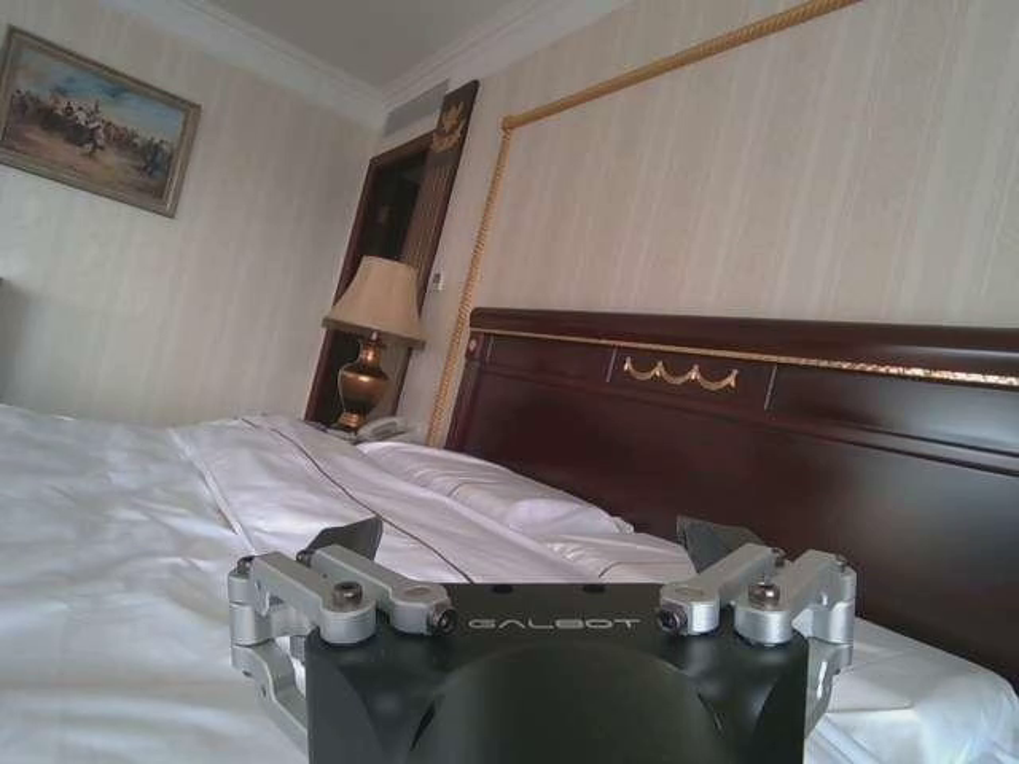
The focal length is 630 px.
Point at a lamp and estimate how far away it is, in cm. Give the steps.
Position in the image: (376, 306)
Opposite edges: (366, 256), (379, 399)
Size in the image = √((379 - 366)² + (399 - 256)²) = 144 px
Real size ≈ 59.3 cm
Depth = focal length · real size / size in the image = 630 · 59.3 / 144 = 259.4 cm
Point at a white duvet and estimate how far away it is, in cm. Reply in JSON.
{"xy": [129, 521], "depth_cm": 83.3}
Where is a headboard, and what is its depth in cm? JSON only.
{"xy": [862, 441], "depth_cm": 116.6}
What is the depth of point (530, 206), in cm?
229.3
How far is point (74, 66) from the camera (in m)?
2.959
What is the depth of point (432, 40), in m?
3.062
